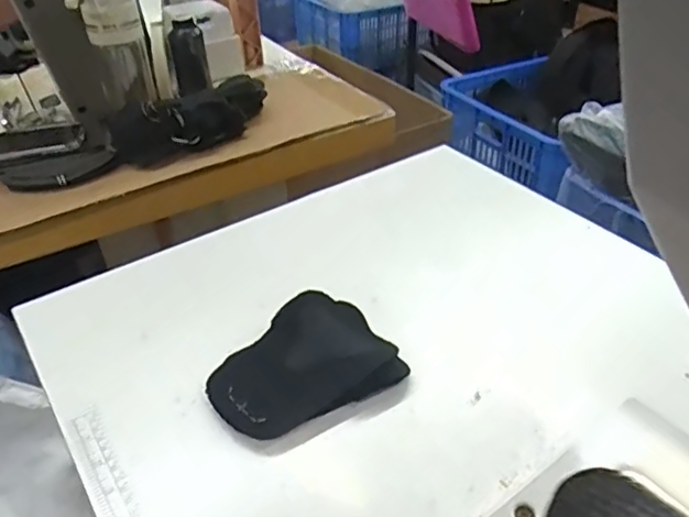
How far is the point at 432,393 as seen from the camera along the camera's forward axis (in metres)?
0.474

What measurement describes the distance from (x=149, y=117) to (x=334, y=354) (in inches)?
16.19

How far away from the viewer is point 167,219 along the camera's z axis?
2.513 ft

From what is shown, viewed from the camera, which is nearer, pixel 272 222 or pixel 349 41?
pixel 272 222

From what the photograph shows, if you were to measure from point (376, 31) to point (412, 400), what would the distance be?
62.42 inches

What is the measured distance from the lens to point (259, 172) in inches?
31.13

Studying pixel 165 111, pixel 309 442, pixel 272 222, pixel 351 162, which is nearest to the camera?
pixel 309 442

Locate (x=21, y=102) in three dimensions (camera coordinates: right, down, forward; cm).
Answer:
(-48.1, -23.2, 91.2)

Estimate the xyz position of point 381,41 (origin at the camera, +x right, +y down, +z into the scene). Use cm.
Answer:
(11.3, -66.5, 187.5)

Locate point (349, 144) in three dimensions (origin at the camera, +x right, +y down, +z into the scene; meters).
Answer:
(0.007, -0.156, 0.838)

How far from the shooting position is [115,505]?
1.337 feet

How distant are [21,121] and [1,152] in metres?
0.148

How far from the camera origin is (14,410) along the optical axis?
66.8 cm

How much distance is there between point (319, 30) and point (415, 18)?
0.354 m

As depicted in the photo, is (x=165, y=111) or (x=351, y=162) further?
(x=351, y=162)

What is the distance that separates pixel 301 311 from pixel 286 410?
9.4 centimetres

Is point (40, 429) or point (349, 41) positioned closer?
point (40, 429)

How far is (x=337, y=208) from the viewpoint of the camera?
0.692 metres

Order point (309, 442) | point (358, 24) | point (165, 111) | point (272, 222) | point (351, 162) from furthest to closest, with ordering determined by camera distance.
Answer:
point (358, 24) > point (351, 162) > point (165, 111) > point (272, 222) > point (309, 442)

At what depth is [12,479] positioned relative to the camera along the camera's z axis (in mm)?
643

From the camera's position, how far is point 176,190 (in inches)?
29.03

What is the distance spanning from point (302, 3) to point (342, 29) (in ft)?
0.719

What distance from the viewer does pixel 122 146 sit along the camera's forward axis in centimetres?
73.8
